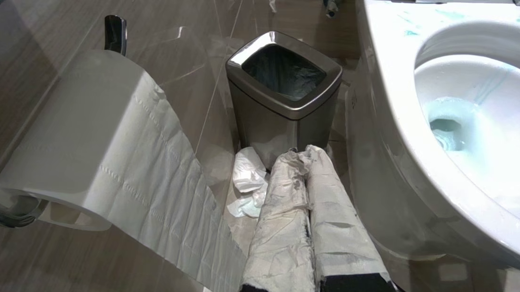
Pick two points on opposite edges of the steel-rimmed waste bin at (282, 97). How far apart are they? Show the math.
Real size ≈ 24.3 cm
Opposite edges: (233, 107), (339, 86)
Size in the image = √((339 - 233)² + (107 - 86)²) = 108 px
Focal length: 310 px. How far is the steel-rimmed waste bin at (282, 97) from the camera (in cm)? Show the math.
Depth = focal length × real size / size in the image = 310 × 24.3 / 108 = 69.8 cm
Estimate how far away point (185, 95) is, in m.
0.504
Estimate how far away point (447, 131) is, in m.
0.656
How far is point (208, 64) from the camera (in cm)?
60.9
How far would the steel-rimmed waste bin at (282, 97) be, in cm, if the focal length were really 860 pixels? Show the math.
Depth = focal length × real size / size in the image = 860 × 24.3 / 108 = 193.5 cm
